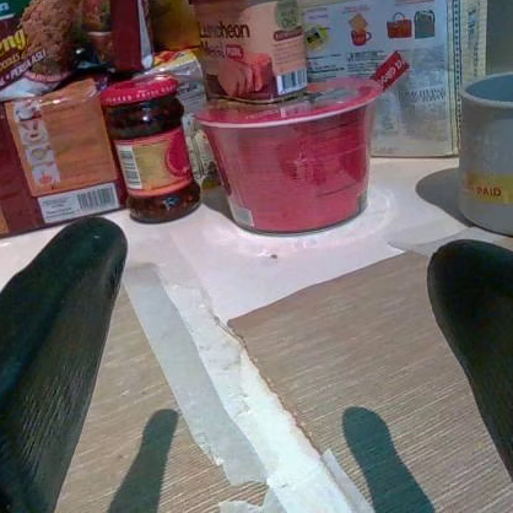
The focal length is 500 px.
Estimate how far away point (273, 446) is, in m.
0.184
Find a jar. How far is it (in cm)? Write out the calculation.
Position in the image: (144, 111)
Edge pixels: (118, 156), (184, 142)
Span in the image = √((184 − 118)² + (156 − 142)²) = 67 px
True span ≈ 5.1 cm
Depth = focal length × true span ÷ span in the image = 500 × 5.1 ÷ 67 = 38.1 cm
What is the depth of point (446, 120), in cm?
40.3
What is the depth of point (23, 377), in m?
0.061
